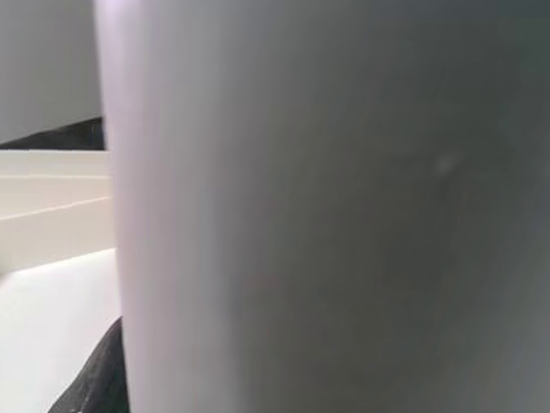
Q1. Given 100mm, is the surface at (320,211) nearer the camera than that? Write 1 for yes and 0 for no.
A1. 1

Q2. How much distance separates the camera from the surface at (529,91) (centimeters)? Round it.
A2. 5

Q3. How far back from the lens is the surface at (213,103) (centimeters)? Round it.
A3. 5

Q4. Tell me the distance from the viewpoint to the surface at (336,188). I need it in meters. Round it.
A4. 0.05

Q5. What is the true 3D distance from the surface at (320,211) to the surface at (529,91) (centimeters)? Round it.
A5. 2

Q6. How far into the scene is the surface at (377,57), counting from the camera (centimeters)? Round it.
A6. 4

